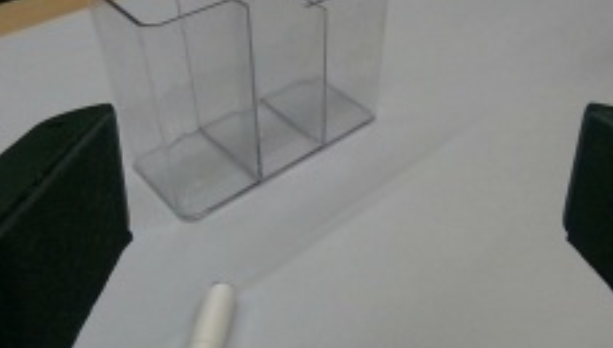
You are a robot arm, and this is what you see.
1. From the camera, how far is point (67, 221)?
The range from the camera to point (67, 221) is 3.2 in.
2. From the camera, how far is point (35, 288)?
The range from the camera to point (35, 288) is 2.9 in.
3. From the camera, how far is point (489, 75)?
The range from the camera to point (489, 75) is 14.3 in.
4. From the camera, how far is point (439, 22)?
The range from the camera to point (439, 22) is 16.5 in.
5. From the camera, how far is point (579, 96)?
The range from the camera to point (579, 96) is 13.5 in.
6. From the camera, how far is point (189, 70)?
The range from the camera to point (189, 70) is 8.7 in.
